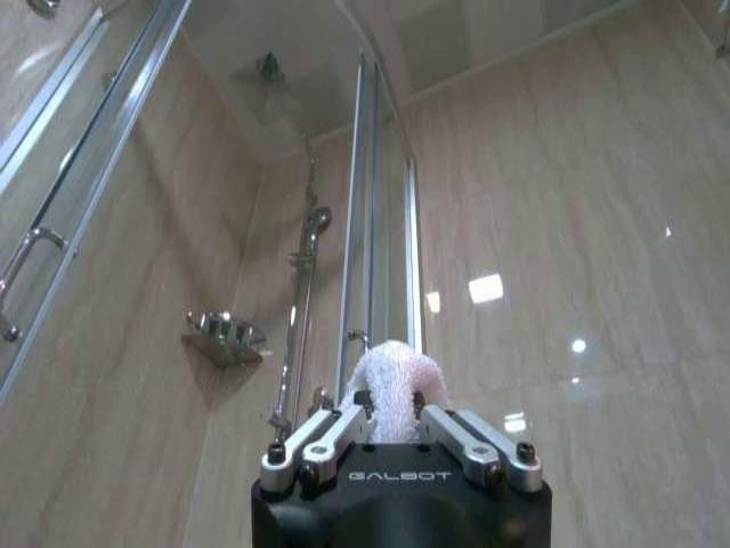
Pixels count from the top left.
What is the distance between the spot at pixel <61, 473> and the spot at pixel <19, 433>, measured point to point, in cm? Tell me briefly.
Close to 11.2 cm.
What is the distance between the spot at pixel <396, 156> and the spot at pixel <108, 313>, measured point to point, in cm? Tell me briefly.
Close to 98.2 cm.
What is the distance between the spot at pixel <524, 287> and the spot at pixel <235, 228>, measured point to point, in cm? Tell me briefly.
Close to 117.3 cm.
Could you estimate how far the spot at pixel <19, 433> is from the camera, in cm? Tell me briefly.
82.3 cm or so.
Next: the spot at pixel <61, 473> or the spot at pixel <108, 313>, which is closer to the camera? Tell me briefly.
the spot at pixel <61, 473>
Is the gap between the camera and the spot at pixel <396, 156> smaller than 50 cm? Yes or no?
no
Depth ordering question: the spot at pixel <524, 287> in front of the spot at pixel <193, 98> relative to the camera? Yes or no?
yes
